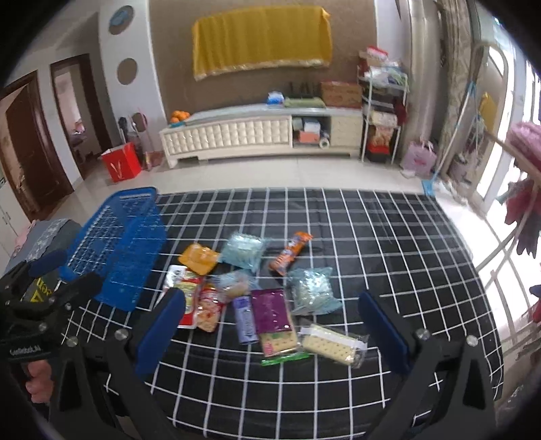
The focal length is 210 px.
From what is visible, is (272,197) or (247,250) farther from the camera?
(272,197)

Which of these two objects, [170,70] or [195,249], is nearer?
[195,249]

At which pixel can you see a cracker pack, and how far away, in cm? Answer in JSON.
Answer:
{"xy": [331, 343], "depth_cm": 24.6}

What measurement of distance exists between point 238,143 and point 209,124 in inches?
11.64

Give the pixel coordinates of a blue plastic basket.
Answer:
[118, 243]

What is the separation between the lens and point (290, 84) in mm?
1445

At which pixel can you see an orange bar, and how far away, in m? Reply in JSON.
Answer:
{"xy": [291, 253], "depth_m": 0.368}

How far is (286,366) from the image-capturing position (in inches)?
9.57

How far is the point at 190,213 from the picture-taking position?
1.632 ft

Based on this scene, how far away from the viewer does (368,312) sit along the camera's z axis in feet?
0.301

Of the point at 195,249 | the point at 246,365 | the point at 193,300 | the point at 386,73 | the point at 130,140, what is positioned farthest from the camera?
the point at 130,140

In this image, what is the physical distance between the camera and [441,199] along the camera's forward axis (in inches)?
44.93

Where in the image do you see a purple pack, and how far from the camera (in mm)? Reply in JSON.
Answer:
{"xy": [271, 311], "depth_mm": 287}

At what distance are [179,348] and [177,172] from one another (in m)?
1.667

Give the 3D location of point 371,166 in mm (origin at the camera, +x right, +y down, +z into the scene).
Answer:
(804, -515, 1484)

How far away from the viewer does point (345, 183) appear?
1.325m

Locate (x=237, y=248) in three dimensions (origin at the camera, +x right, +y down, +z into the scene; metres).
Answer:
(-0.061, 0.032, 0.367)

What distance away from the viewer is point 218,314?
0.304m

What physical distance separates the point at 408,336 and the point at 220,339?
28.0 cm

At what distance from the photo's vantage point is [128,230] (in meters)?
0.295

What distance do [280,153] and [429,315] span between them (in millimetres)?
1584
